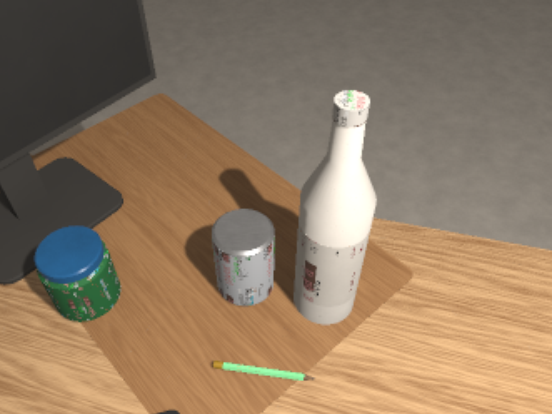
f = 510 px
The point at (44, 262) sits 572 millimetres from the camera.
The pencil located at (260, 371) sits 580 millimetres from the camera.
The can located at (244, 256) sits 572 millimetres from the camera.
